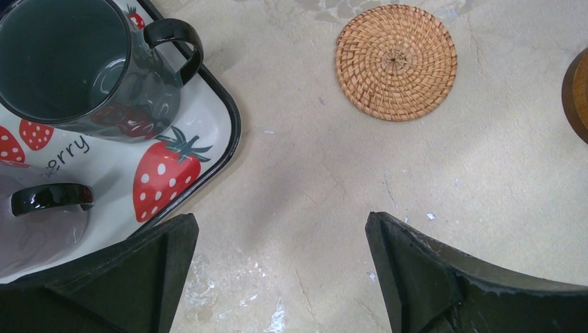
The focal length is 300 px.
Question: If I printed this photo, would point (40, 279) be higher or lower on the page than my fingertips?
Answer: lower

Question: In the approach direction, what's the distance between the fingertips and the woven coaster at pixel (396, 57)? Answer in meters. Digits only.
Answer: 0.168

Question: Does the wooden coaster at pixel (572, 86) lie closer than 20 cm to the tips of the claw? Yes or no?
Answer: no

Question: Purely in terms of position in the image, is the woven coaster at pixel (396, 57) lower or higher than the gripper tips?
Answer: higher

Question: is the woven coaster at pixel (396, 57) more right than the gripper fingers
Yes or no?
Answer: yes

